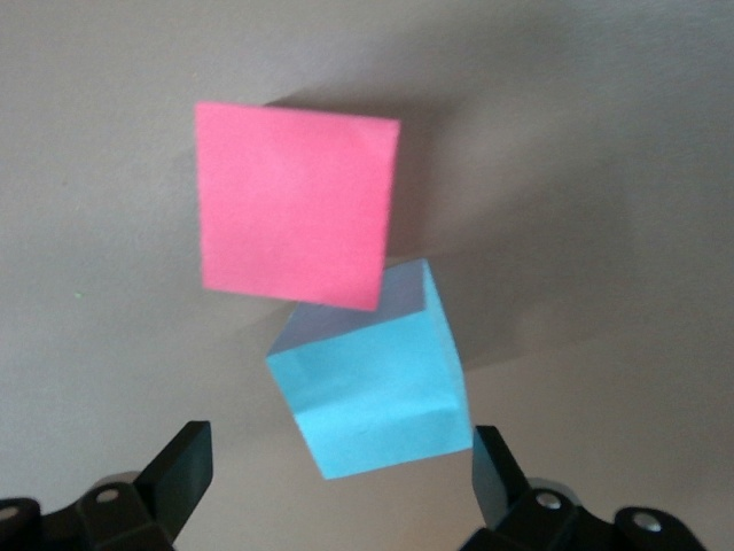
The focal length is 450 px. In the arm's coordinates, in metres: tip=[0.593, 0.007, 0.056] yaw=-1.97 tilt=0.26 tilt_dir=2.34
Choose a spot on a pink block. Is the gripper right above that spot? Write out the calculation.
Pink block: at (296, 183)
Going straight down, the gripper lands at: (344, 441)
Gap right in the picture: about -0.010 m
Gap up in the picture: about 0.097 m
Picture right, in the arm's axes = (cos(yaw), sin(yaw)) = (cos(-1.97), sin(-1.97)) = (-0.389, -0.921)
Picture up, in the arm's axes = (-sin(yaw), cos(yaw)) = (0.921, -0.389)
Move = gap right * picture right + gap up * picture up = -0.010 * (-0.389, -0.921) + 0.097 * (0.921, -0.389) = (0.093, -0.029) m
New position = tip + move = (0.593, 0.007) + (0.093, -0.029) = (0.686, -0.022) m
Length of the move = sqrt(0.093^2 + (-0.029)^2) = 0.097 m
Lined up (within 0.02 m)? 0.097 >= 0.02, so no
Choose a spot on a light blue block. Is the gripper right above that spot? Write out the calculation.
Light blue block: at (371, 381)
Going straight down, the gripper lands at: (344, 441)
Gap right in the picture: about 0.011 m
Gap up in the picture: about 0.026 m
Picture right, in the arm's axes = (cos(yaw), sin(yaw)) = (cos(-1.97), sin(-1.97)) = (-0.389, -0.921)
Picture up, in the arm's axes = (-sin(yaw), cos(yaw)) = (0.921, -0.389)
Move = gap right * picture right + gap up * picture up = 0.011 * (-0.389, -0.921) + 0.026 * (0.921, -0.389) = (0.020, -0.020) m
New position = tip + move = (0.593, 0.007) + (0.020, -0.020) = (0.613, -0.013) m
Length of the move = sqrt(0.020^2 + (-0.020)^2) = 0.028 m
Lined up (within 0.02 m)? 0.028 >= 0.02, so no
